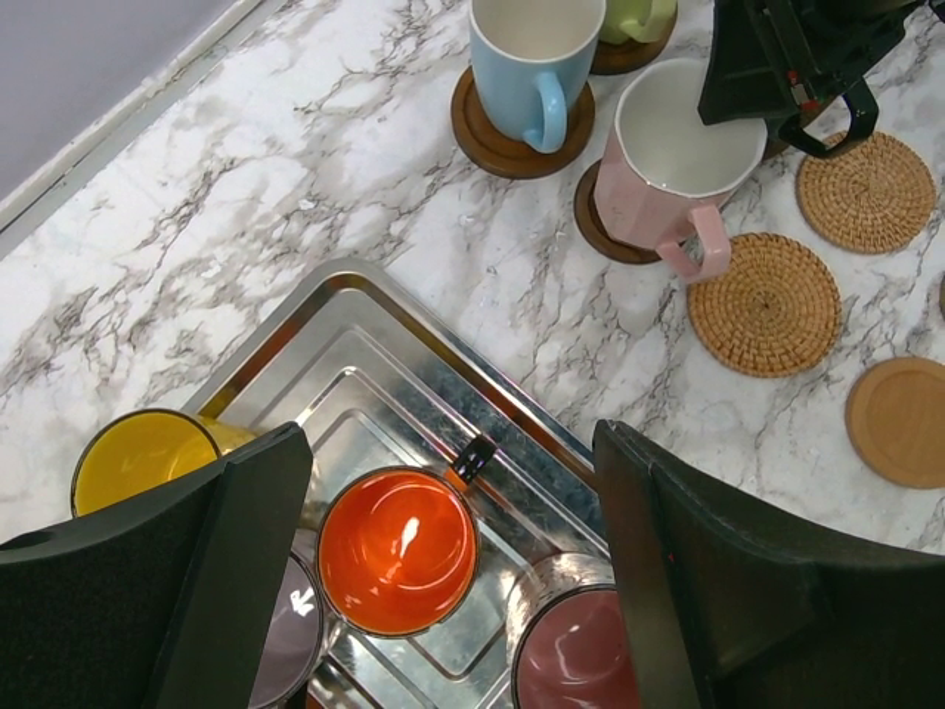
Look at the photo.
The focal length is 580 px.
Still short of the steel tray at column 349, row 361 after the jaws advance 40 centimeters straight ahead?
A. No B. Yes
A. No
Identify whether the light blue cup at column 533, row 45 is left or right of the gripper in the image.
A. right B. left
A. right
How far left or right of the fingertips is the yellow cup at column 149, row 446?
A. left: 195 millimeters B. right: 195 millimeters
A. left: 195 millimeters
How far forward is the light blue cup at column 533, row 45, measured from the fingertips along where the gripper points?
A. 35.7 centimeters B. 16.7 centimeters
A. 35.7 centimeters
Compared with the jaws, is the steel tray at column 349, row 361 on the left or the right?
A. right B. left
B. left
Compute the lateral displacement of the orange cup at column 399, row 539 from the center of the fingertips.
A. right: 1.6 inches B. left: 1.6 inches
B. left: 1.6 inches
